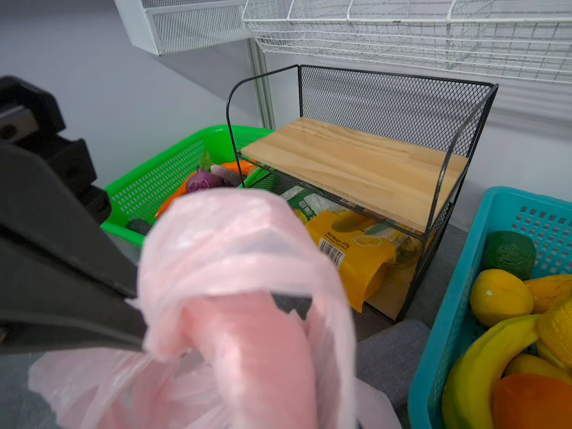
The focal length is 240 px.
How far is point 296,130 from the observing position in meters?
0.411

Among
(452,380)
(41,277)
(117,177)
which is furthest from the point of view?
(117,177)

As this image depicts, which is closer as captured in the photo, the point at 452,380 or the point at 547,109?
the point at 452,380

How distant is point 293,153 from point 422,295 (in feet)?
0.903

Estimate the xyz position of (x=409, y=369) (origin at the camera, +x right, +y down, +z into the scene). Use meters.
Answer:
(0.135, 0.158, 0.255)

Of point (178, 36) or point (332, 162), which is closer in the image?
point (332, 162)

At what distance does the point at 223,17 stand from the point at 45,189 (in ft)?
1.620

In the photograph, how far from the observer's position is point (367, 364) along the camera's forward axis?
264mm

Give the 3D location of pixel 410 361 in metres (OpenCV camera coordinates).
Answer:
(0.138, 0.152, 0.258)

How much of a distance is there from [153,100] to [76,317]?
0.613m

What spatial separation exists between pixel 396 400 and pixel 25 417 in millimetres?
428

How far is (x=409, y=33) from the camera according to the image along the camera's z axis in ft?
0.777

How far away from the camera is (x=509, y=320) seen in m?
0.238

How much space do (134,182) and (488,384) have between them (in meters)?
0.619

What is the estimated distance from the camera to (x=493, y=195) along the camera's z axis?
31.8cm

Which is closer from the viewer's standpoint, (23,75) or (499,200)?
(499,200)

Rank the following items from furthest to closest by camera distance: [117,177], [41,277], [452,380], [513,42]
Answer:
[117,177]
[452,380]
[513,42]
[41,277]

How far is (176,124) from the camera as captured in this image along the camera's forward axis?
0.625 metres

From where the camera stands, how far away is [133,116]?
22.12 inches

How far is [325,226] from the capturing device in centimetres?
35.6

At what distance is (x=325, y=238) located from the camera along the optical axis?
13.26 inches

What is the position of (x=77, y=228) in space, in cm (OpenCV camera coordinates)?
(-6.6, 0.4, 8.4)

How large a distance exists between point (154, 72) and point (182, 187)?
9.53 inches
